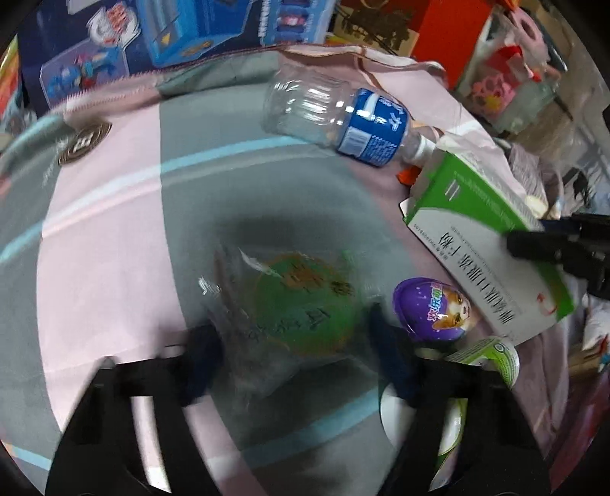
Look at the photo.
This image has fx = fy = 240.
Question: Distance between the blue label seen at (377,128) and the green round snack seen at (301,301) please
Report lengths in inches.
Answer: 5.6

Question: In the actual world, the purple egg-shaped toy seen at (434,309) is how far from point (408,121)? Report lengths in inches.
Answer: 5.7

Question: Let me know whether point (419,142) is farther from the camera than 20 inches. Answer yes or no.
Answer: No.

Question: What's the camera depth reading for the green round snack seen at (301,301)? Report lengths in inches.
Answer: 3.9

